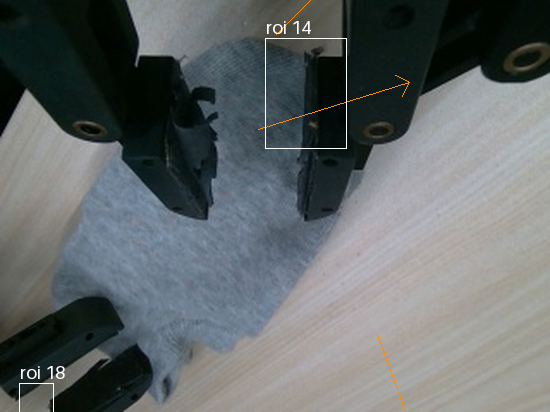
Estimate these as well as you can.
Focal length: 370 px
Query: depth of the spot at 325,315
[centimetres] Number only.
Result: 16.7
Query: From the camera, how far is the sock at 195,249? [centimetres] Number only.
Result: 14.9
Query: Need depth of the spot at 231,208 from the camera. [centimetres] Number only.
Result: 12.8
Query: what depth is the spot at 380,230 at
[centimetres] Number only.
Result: 14.3
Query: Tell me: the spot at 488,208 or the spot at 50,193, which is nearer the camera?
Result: spot at 488,208
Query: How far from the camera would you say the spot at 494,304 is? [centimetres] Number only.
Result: 15.1
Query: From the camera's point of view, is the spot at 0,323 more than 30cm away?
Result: no
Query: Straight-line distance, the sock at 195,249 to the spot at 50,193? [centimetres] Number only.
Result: 6.6
